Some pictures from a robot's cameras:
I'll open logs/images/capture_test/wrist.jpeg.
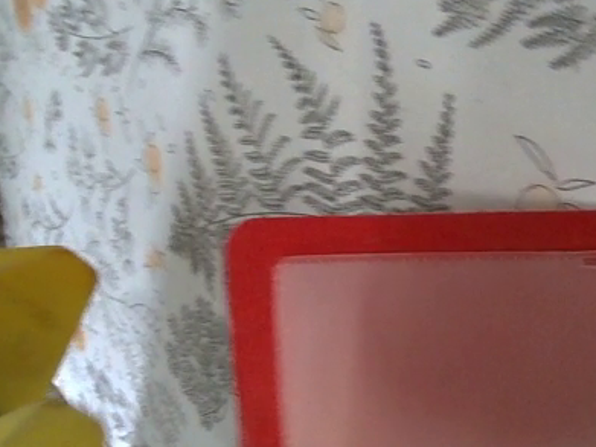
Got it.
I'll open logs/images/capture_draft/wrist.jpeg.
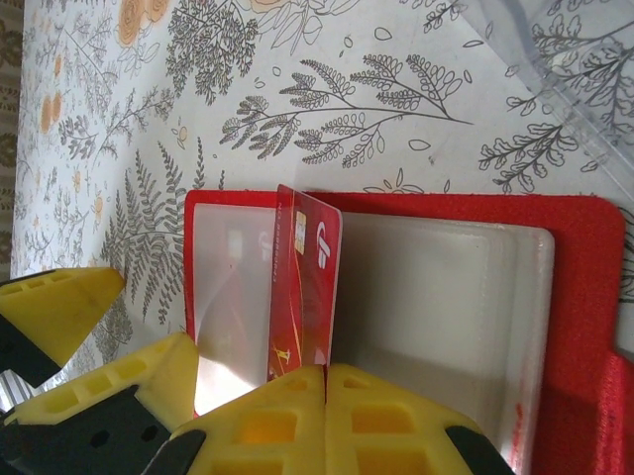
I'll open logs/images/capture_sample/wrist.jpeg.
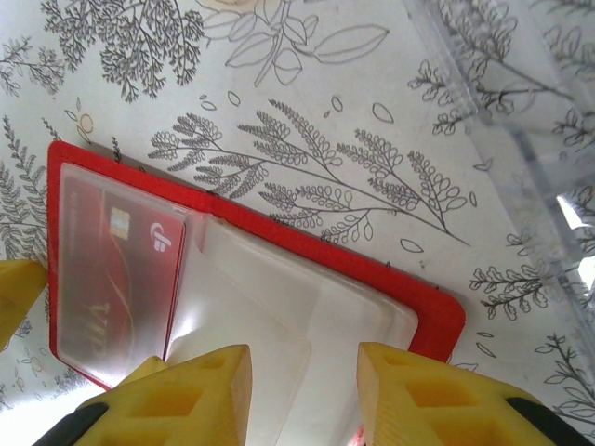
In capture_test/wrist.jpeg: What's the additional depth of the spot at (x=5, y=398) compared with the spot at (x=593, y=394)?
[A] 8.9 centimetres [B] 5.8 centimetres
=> [A]
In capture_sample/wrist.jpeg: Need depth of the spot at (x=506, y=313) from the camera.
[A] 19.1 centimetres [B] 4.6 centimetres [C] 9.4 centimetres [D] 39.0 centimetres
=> [C]
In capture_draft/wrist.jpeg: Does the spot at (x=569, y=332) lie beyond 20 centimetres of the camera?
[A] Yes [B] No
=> [B]
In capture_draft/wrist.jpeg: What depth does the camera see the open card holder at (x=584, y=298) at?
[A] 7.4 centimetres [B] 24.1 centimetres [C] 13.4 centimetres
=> [A]
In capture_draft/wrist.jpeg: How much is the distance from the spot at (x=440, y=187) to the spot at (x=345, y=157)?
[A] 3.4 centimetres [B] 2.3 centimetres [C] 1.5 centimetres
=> [A]
